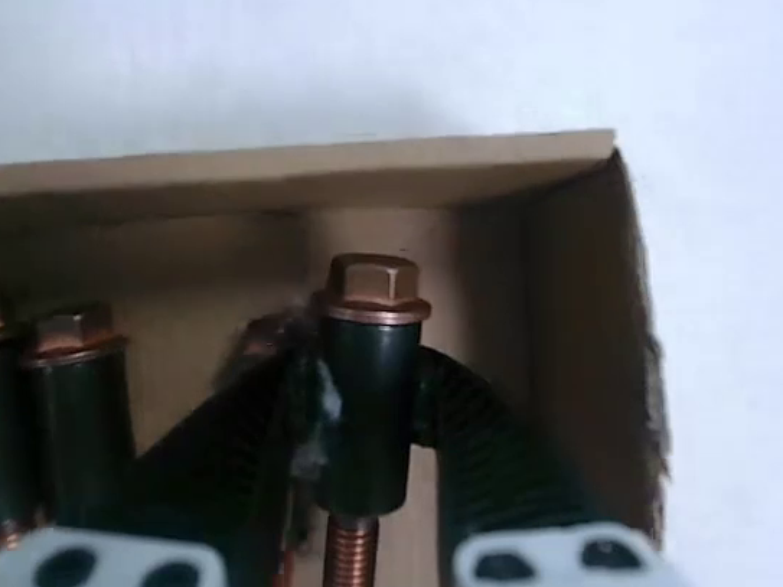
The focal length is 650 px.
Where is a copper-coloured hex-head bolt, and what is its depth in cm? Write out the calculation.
Location: (371, 287)
Edges: (327, 285), (418, 292)
Size in pixels = sqrt((418 - 327)^2 + (292 - 285)^2) = 91 px
Physical size: about 1.8 cm
Distance from the camera = focal length * physical size / size in pixels = 650 * 1.8 / 91 = 12.9 cm
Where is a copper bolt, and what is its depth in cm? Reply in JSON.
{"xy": [352, 540], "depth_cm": 12.5}
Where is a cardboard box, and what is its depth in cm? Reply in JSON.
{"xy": [518, 228], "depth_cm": 15.8}
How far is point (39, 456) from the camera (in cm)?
13.6
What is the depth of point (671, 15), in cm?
16.7
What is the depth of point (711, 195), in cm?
16.6
